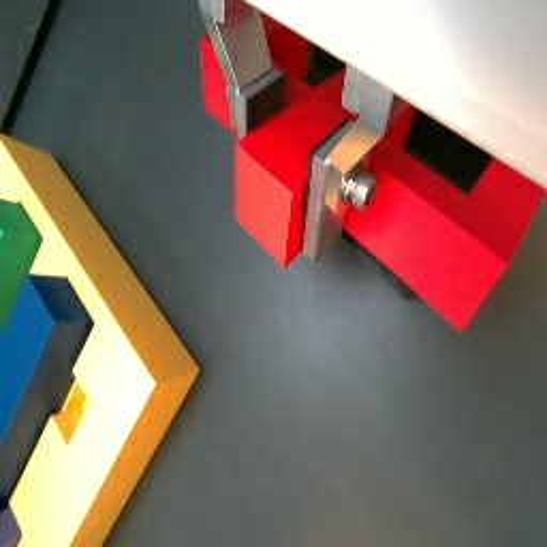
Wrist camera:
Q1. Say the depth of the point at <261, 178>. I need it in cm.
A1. 13.4 cm

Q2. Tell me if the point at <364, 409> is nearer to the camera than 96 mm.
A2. nope

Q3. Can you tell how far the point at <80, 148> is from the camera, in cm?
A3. 32.0 cm

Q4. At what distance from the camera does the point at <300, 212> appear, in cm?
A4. 13.3 cm

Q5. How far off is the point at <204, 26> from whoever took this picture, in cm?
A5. 27.2 cm

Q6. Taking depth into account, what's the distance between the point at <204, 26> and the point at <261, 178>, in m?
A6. 0.192 m

